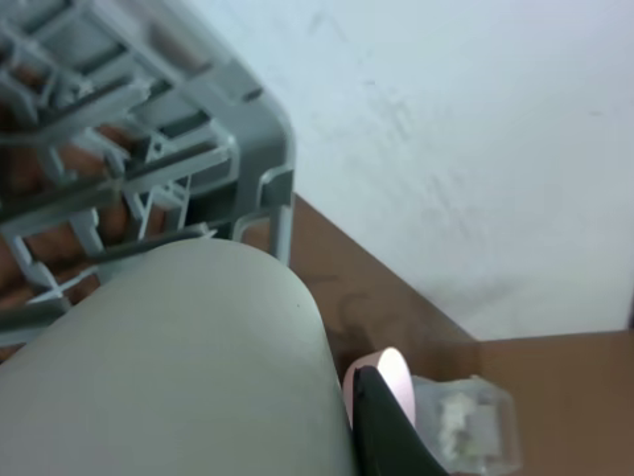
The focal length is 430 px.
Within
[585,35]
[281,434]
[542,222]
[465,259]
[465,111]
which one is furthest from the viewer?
[465,259]

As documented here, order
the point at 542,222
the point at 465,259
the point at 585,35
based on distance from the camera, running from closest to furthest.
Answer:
the point at 585,35
the point at 542,222
the point at 465,259

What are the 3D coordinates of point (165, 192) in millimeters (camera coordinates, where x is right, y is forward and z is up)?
(-102, 294, 31)

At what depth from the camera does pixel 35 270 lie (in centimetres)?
21.3

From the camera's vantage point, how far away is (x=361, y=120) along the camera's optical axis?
0.366 metres

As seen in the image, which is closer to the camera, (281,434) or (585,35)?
(281,434)

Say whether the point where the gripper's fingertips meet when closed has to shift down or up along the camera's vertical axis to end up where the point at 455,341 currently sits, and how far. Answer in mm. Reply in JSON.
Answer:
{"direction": "down", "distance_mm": 201}

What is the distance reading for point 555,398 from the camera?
103.0 centimetres

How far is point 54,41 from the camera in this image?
0.236 m

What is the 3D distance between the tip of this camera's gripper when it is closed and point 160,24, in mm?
215

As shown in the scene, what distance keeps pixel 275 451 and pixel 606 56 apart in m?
0.352

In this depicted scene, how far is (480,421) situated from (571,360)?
0.382 metres

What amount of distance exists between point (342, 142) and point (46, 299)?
267 millimetres

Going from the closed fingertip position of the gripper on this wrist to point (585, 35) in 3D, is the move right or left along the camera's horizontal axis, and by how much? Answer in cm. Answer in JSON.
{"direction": "right", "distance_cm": 17.8}

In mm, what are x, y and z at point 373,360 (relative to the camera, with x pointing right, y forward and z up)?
(63, 472, -135)

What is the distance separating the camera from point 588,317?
0.936m

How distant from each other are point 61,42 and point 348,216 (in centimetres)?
34.6

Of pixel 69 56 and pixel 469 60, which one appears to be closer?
pixel 69 56

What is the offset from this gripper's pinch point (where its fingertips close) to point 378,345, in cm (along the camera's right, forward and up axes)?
(8.2, 49.0, -11.4)

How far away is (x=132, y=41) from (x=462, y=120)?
0.845 feet

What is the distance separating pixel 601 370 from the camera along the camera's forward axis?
100.2cm

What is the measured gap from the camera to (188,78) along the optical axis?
0.850ft

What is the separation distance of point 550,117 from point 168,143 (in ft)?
1.005

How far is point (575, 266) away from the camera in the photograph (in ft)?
2.149

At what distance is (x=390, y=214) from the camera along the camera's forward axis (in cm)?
51.7

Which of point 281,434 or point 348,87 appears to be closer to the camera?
point 281,434

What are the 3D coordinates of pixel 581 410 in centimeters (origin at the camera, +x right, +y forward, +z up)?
(63.6, 99.2, -41.4)
